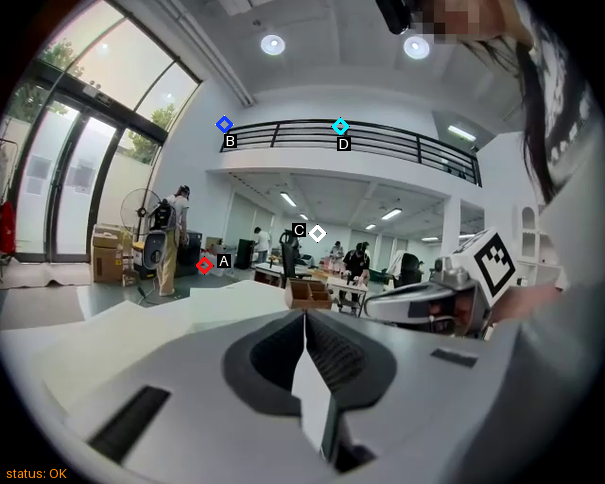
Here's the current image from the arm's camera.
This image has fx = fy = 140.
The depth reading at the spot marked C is 5.64 meters.
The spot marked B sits 2.87 meters from the camera.
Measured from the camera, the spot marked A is 2.52 meters away.
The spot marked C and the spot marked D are 3.87 meters apart.
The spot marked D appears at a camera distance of 2.39 meters.
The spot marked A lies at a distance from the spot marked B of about 3.60 meters.
